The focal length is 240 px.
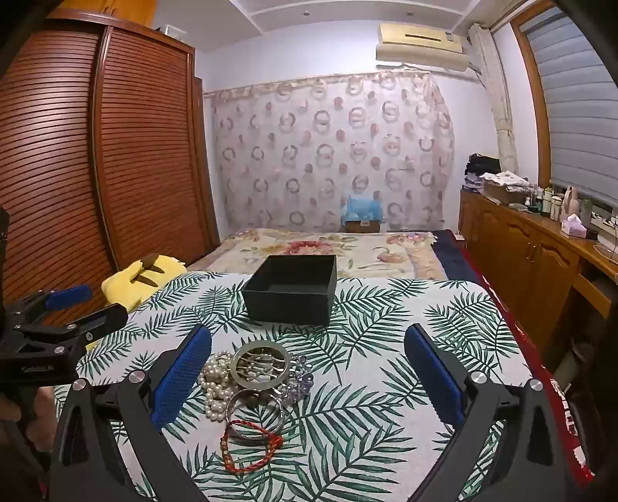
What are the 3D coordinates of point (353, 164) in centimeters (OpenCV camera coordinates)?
(41.9, -87.5, 201.4)

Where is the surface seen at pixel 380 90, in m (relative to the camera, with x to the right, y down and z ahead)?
(0.652, -1.528, 1.659)

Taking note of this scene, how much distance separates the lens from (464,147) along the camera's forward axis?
1.69 m

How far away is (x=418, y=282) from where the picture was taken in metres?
0.41

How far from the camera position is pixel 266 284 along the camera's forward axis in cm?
42.5

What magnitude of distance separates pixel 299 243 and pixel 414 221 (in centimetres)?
123.9

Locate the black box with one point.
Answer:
[290, 288]

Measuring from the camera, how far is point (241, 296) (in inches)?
16.99

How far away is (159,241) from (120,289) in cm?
53.7

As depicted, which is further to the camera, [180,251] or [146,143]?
[180,251]

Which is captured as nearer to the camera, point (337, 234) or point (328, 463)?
point (328, 463)

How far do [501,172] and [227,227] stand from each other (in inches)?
108.73

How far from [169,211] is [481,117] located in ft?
8.70

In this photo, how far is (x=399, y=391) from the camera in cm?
21.9

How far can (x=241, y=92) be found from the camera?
1.86m

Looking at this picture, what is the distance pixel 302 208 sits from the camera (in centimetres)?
225.0

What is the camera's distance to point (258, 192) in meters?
2.25
